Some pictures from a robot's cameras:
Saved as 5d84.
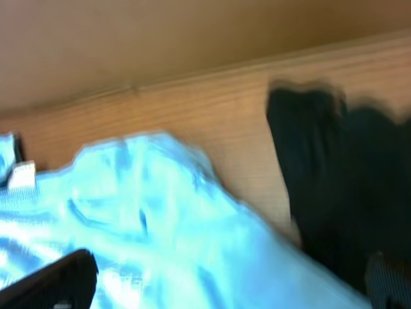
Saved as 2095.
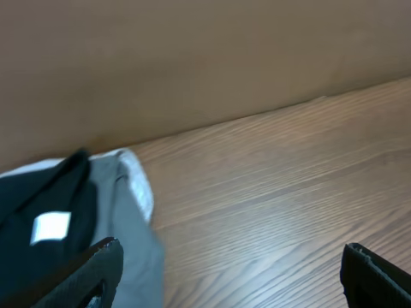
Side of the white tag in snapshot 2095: left.
